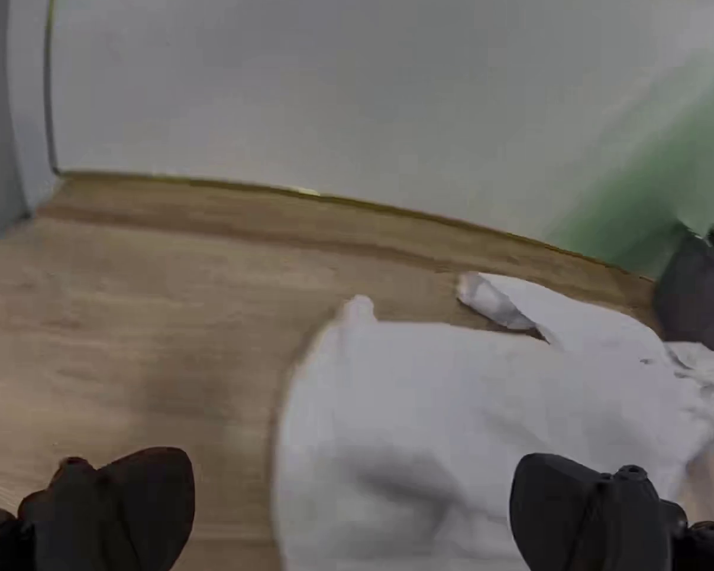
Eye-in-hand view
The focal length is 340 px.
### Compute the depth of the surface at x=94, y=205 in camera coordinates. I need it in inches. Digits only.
9.2

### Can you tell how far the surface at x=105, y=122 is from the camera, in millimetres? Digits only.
244

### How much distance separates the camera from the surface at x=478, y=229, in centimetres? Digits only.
41.5

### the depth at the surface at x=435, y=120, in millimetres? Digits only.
309

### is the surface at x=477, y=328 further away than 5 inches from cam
Yes

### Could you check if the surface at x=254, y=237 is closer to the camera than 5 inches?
No

